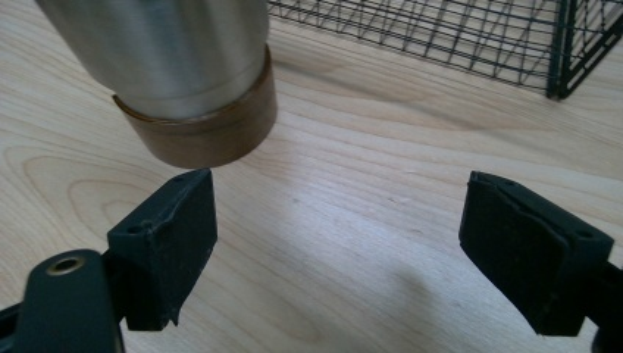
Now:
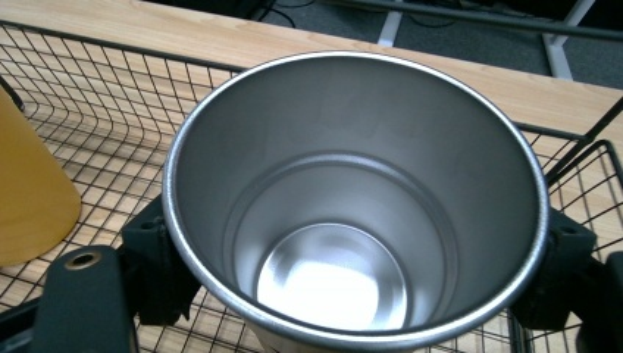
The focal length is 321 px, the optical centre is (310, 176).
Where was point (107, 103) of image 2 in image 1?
out of view
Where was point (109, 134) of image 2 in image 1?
out of view
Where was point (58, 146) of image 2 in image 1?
out of view
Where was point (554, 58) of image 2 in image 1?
out of view
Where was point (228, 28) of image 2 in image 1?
out of view
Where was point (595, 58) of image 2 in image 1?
out of view
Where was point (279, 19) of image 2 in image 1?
out of view
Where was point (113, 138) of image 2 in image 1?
out of view
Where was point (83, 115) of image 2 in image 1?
out of view
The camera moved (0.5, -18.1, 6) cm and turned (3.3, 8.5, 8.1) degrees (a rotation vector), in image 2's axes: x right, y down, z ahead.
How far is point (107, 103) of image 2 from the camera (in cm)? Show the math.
Same point in image 1: out of view, so can't triangulate
Estimated depth ~ 25.3 cm
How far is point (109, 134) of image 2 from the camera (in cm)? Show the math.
Same point in image 1: out of view, so can't triangulate
Estimated depth ~ 23.3 cm
